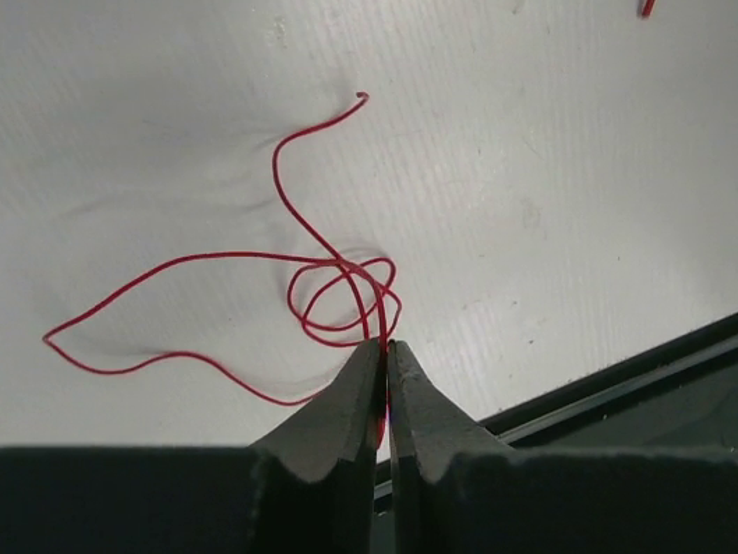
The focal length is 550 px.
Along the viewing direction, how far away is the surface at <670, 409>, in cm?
34.2cm.
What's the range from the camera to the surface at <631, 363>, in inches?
12.6in.
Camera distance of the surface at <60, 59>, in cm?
18.8cm.
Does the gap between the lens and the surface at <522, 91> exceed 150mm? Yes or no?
Yes.
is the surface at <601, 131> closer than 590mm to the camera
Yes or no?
Yes.
